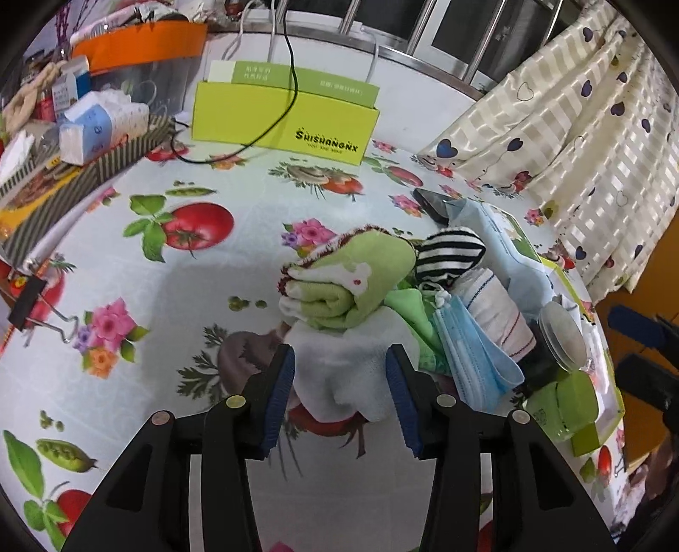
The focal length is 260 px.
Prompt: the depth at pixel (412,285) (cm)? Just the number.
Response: 21.1

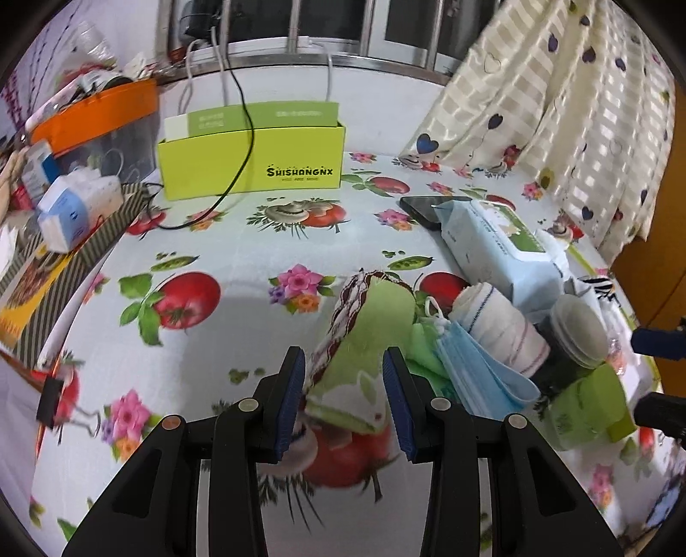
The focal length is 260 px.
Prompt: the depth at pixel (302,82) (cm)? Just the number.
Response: 39.0

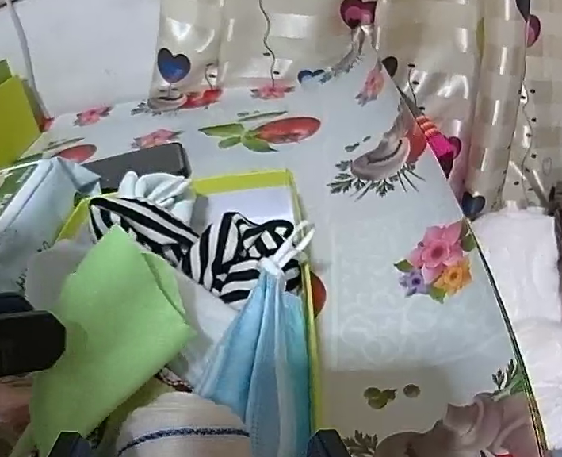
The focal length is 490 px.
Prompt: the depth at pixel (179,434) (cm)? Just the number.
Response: 12.9

